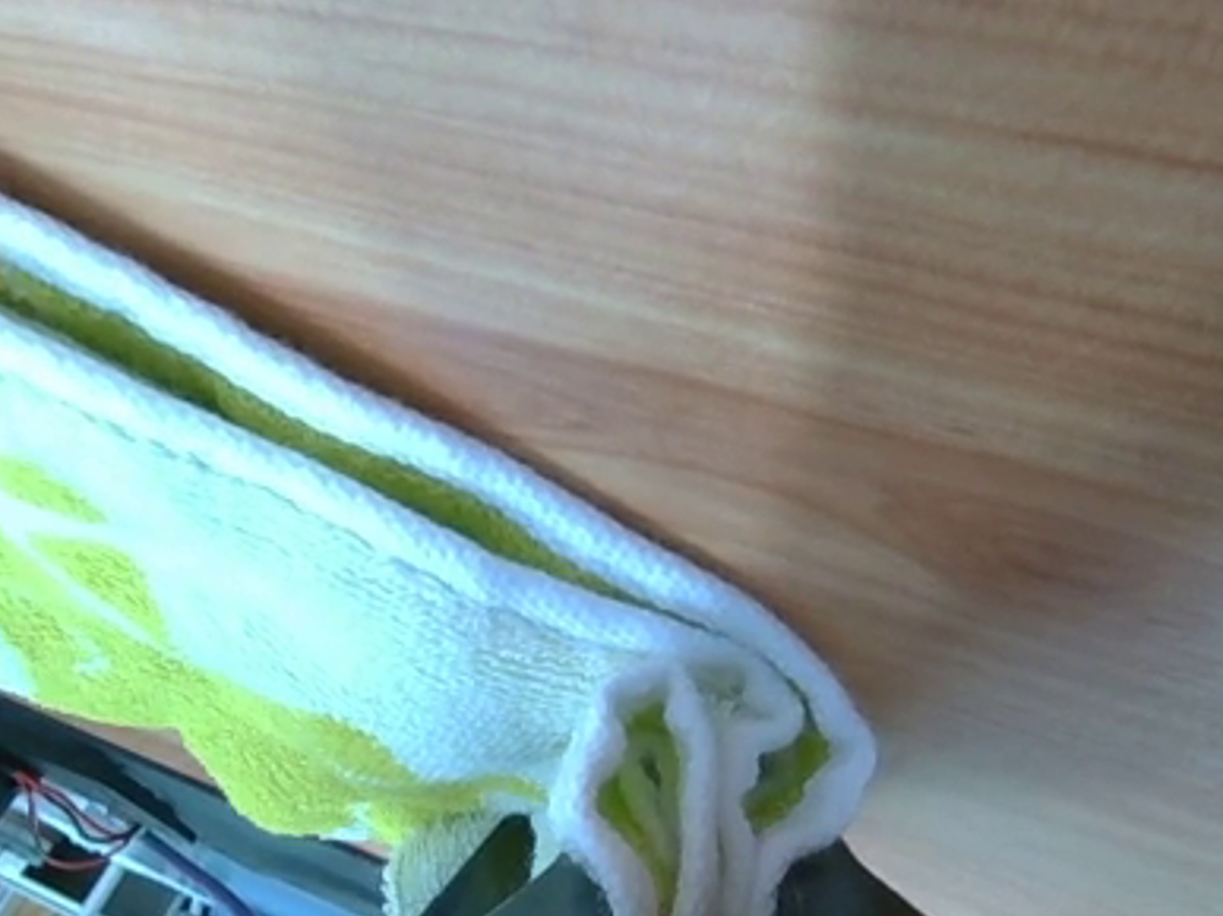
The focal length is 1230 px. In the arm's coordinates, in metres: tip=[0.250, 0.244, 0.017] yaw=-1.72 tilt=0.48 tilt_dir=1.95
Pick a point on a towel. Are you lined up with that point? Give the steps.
Towel: at (17, 459)
Where the gripper would land: (721, 770)
Gap right in the picture ≈ -0.075 m
Gap up in the picture ≈ 0.037 m
Picture right, in the arm's axes = (cos(yaw), sin(yaw)) = (cos(-1.72), sin(-1.72)) = (-0.149, -0.989)
Picture up, in the arm's axes = (-sin(yaw), cos(yaw)) = (0.989, -0.149)
Move = gap right × picture right + gap up × picture up = -0.075 × (-0.149, -0.989) + 0.037 × (0.989, -0.149) = (0.048, 0.069) m
Target = tip + move = (0.250, 0.244) + (0.048, 0.069) = (0.298, 0.313) m
Length of the move = √(0.048² + 0.069²) = 0.084 m
Lined up (within 0.02 m)? 0.084 ≥ 0.02, so no
